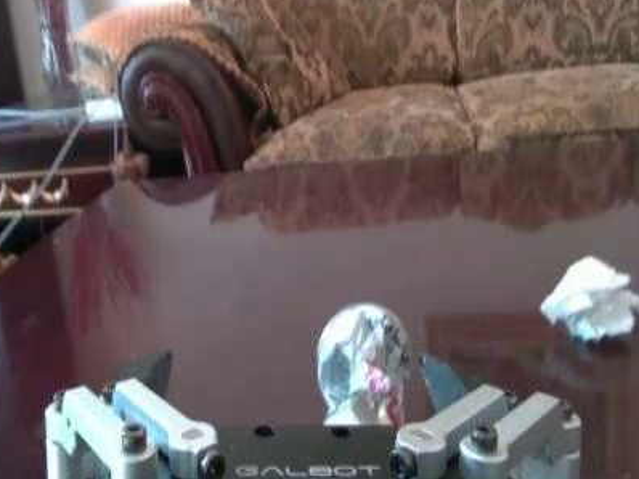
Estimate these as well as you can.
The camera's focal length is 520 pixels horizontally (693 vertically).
The point at [52, 169] sits 1384mm from the camera.
The camera depth at the point at [222, 328] is 440mm.
In camera coordinates, the point at [443, 245] has a depth of 552mm.
The range offset of the point at [101, 158] beyond the point at [209, 338] is 1030mm.
From where the picture was taken, the point at [349, 131] is about 1254mm away.
